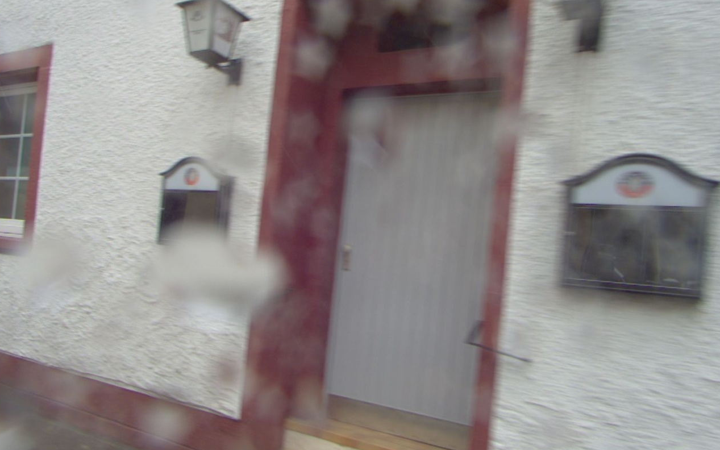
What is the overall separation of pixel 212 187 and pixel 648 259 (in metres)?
2.30

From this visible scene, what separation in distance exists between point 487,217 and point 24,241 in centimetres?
352

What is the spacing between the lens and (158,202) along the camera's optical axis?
3.64 metres

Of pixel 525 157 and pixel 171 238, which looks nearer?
pixel 525 157

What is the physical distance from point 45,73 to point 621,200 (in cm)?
418

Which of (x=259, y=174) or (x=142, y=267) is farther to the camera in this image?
(x=142, y=267)

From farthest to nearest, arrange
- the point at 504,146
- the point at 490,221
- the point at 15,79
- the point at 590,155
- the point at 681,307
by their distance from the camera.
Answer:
the point at 15,79 > the point at 490,221 > the point at 504,146 > the point at 590,155 > the point at 681,307

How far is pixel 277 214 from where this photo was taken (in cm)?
322

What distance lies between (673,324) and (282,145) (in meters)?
2.09

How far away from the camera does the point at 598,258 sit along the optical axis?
7.94 feet

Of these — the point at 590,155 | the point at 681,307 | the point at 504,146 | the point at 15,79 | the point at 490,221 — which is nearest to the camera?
the point at 681,307

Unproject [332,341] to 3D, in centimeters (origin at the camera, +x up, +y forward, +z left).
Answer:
(-71, 352, 18)

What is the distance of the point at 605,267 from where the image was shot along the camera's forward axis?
7.88 feet

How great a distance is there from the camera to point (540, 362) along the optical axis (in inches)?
96.7

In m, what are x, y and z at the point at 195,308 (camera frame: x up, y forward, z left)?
(-0.50, 3.38, 1.02)

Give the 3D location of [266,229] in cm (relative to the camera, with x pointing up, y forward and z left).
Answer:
(-3, 323, 55)

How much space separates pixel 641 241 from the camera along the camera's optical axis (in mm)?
2350

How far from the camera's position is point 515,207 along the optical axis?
2600 mm

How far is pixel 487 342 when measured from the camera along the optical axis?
259 cm

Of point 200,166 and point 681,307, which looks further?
point 200,166

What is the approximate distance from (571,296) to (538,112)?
80 centimetres

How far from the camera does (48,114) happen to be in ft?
14.0

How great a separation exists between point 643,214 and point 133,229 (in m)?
3.03
